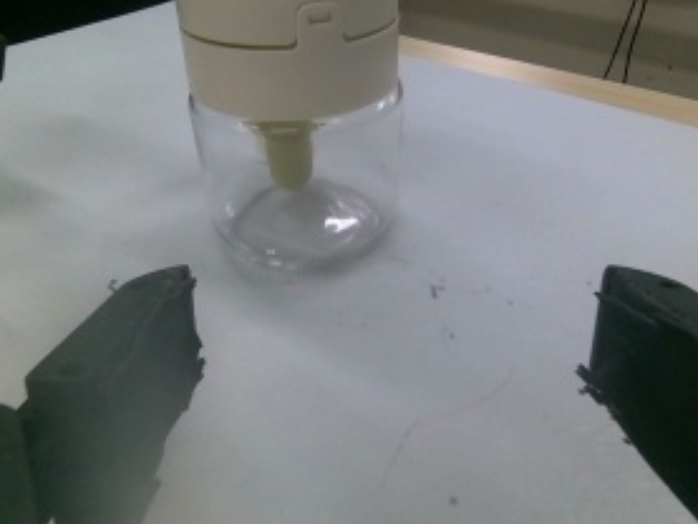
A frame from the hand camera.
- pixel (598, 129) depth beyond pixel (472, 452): 6.6 inches
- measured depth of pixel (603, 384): 3.6 inches
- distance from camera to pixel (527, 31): 55.8 inches
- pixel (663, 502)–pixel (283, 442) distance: 4.3 inches
